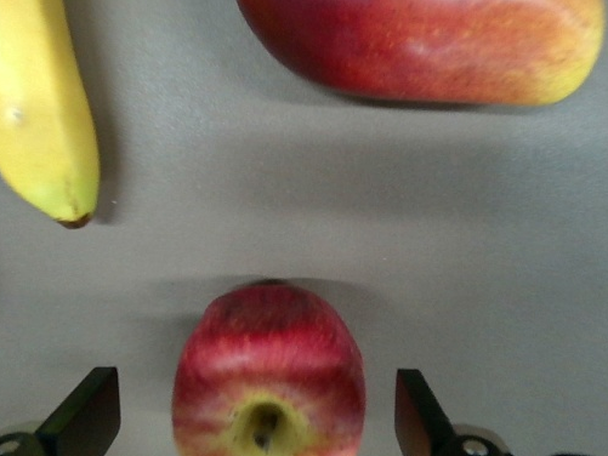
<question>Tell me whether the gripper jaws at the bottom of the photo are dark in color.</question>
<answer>Yes, they are.</answer>
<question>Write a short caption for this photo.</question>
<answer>Three fruits on a gray surface</answer>
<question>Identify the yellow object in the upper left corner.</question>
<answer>It is a banana.</answer>
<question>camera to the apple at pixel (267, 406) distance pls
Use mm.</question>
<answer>It's about 146 millimeters away.</answer>
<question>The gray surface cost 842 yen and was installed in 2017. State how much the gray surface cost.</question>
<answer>The gray surface cost 842 yen.</answer>
